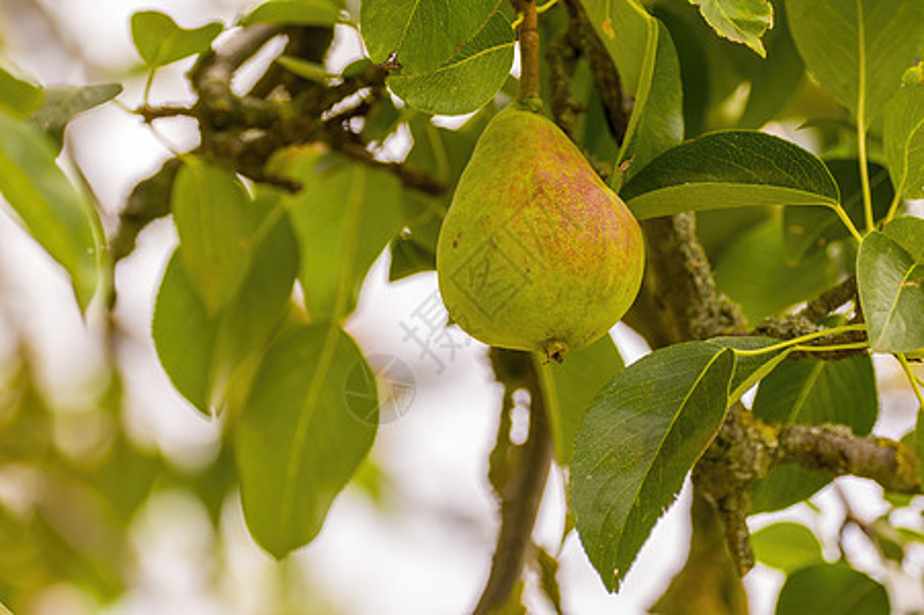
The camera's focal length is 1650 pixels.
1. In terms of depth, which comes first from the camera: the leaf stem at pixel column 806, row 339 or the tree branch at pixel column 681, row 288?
The leaf stem
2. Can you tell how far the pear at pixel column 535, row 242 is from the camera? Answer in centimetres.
Roughly 46.9 cm
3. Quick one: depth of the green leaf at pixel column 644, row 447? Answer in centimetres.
Roughly 49.1 cm
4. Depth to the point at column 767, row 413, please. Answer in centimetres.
Roughly 63.4 cm
